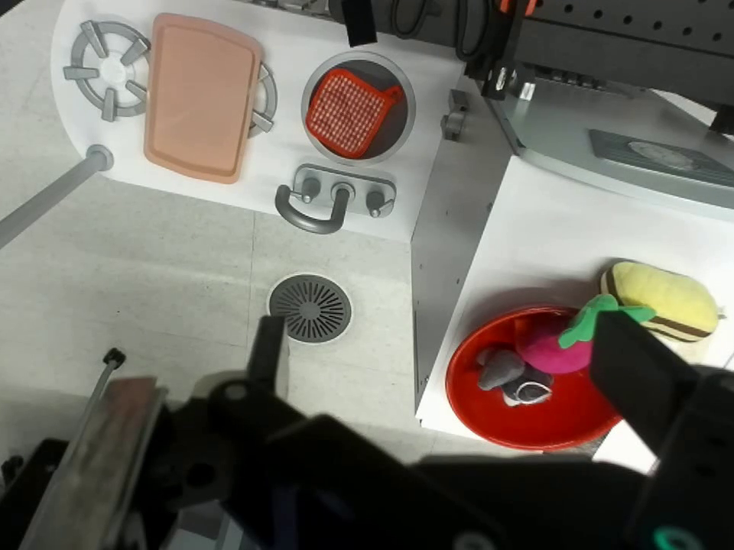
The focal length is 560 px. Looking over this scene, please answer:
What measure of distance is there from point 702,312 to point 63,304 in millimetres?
1667

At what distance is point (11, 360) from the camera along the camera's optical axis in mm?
1763

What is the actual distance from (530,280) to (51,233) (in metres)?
1.44

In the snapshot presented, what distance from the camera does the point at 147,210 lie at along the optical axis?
1.46m

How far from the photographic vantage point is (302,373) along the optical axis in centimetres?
173.4

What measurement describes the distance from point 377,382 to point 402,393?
0.287 ft

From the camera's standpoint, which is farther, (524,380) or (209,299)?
(209,299)

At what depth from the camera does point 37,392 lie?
1.83m

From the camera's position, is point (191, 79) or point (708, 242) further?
point (191, 79)

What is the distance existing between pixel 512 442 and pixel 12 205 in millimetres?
1471

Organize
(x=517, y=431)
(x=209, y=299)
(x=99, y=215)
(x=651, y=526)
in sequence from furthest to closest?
(x=209, y=299) → (x=99, y=215) → (x=517, y=431) → (x=651, y=526)

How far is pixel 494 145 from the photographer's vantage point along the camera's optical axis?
0.50 metres

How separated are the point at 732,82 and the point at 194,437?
22.82 inches

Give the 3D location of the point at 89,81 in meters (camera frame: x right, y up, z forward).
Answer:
(-0.407, 0.285, 0.805)

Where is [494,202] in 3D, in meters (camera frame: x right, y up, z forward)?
(0.103, 0.059, 0.461)

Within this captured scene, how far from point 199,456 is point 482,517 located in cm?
6.1

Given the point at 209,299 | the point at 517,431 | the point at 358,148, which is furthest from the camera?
the point at 209,299

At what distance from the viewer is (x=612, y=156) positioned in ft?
1.48

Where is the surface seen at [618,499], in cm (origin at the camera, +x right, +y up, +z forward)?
(3.9, -3.5, 8.8)

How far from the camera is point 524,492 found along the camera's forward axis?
9.0cm

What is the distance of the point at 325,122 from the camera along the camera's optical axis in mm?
836

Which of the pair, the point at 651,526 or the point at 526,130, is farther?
the point at 526,130

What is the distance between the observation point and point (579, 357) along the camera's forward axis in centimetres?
45.1
